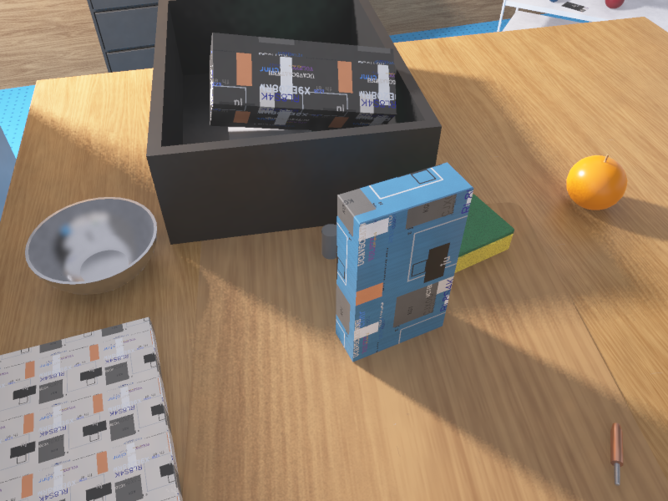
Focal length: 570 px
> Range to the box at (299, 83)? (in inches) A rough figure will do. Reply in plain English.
I'd estimate 24 inches.
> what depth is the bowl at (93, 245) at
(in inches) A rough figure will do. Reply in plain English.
Estimated at 25 inches.
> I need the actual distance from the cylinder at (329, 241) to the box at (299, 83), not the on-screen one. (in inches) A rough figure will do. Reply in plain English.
My estimate is 7 inches.
